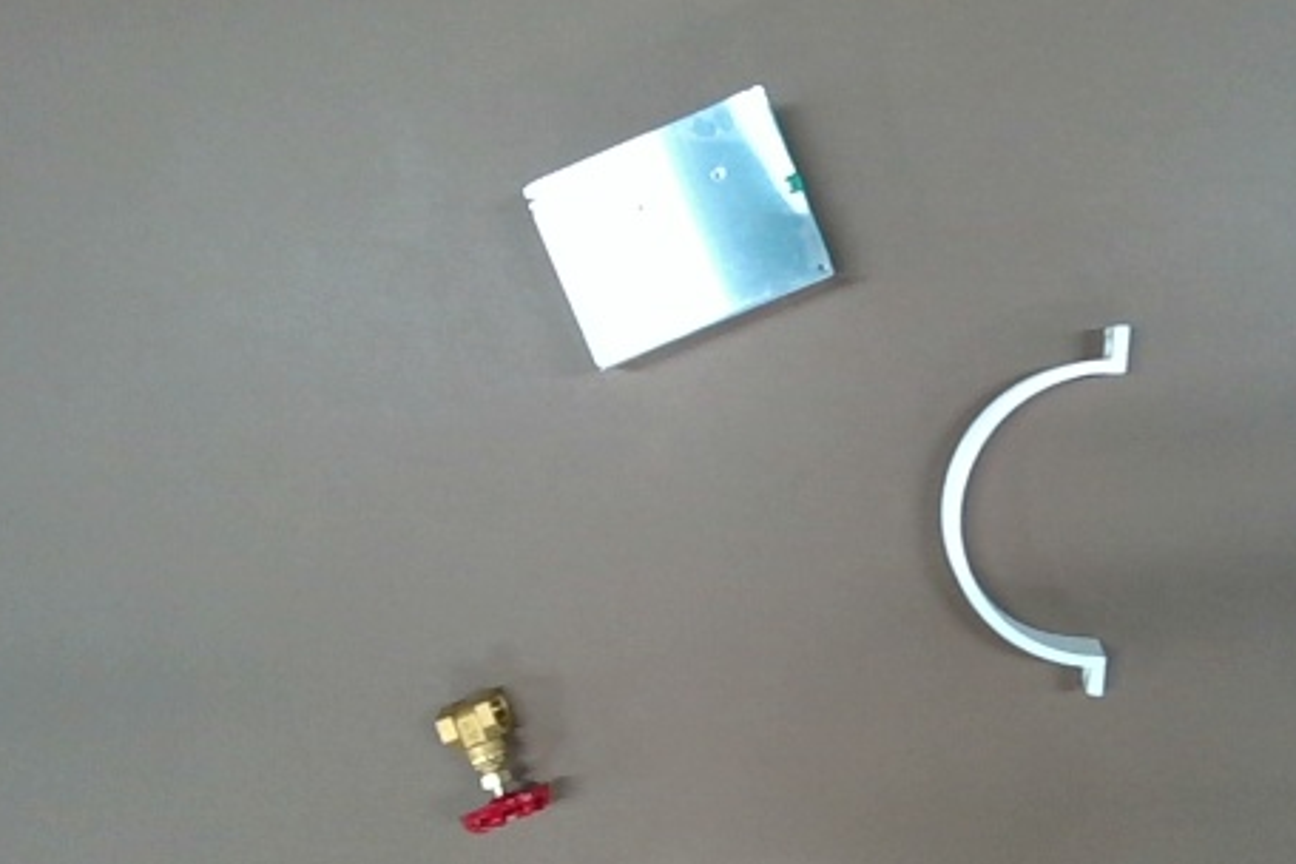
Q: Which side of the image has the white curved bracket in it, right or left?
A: Right
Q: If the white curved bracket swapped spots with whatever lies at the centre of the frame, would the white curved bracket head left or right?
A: Left
